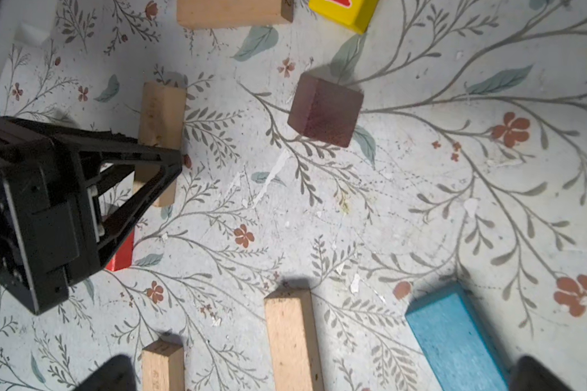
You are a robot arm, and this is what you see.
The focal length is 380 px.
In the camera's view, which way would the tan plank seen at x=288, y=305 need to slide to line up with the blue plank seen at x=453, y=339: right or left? Right
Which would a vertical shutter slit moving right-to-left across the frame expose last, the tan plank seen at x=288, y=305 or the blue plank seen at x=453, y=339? The tan plank
